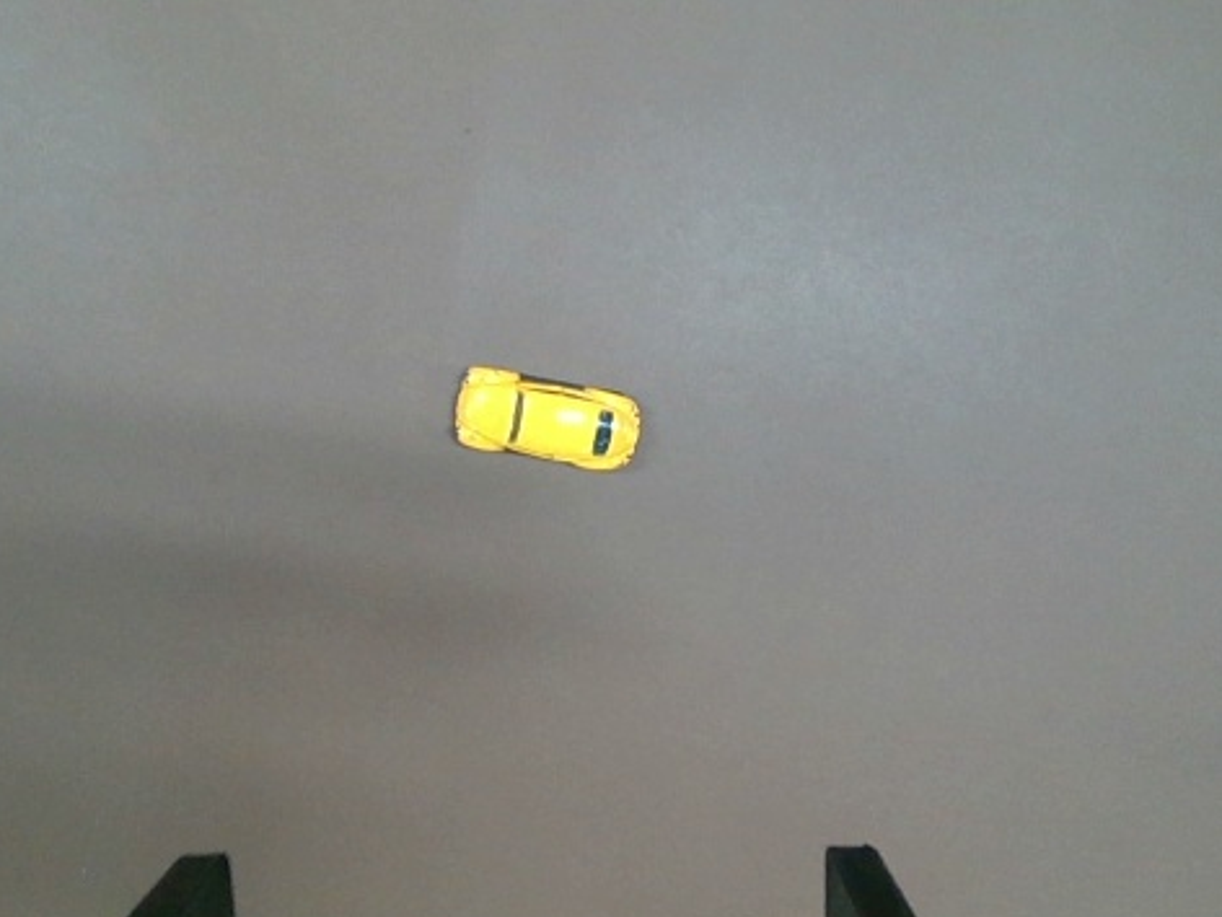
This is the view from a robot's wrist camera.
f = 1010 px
Measured across, the yellow beetle car comes to 4.5 centimeters.
The yellow beetle car has a depth from the camera of 57.5 centimeters.
The object referred to as the yellow beetle car is roughly 10.6 centimeters long.
